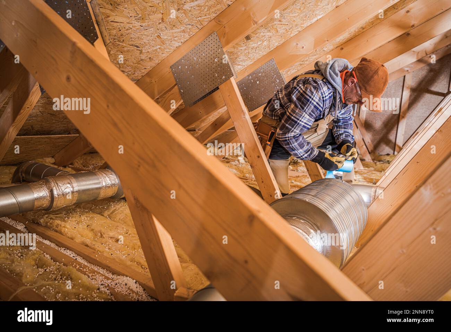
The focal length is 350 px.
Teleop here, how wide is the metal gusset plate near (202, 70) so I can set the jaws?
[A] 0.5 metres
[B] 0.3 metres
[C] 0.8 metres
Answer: B
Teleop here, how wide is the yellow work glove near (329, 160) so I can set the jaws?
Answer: 0.1 metres
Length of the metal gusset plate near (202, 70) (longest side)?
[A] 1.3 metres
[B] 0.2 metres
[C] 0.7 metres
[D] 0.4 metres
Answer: D
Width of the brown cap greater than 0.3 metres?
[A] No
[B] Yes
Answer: A
